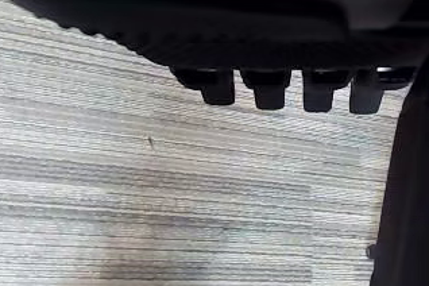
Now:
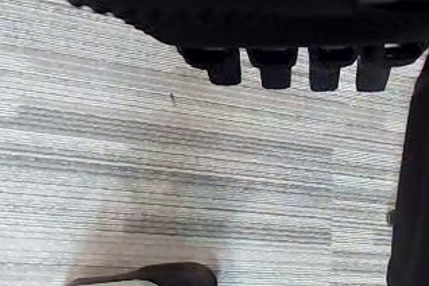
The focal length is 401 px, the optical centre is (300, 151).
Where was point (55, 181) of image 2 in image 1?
[30, 229]
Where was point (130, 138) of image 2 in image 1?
[107, 182]
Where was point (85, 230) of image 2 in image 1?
[60, 278]
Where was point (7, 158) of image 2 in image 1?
out of view
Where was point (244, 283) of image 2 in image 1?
out of view
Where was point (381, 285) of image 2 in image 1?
out of view
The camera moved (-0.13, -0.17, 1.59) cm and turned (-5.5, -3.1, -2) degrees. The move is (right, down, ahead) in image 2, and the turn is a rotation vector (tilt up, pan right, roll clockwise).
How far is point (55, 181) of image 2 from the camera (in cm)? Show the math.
Same point in image 1: (30, 229)
Lens distortion: small
Without the rotation = (30, 229) rotated by (5.5, 3.1, 2) degrees = (62, 179)
Disparity in x = 62 - 55 = 7 px, too small to triangulate
Depth by eye ≈ 51.4 cm
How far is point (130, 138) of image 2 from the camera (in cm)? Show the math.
Same point in image 1: (107, 182)
Lens distortion: small
Without the rotation = (107, 182) rotated by (5.5, 3.1, 2) degrees = (133, 137)
Disparity in x = 133 - 130 = 3 px, too small to triangulate
Depth by eye ≈ 54.9 cm
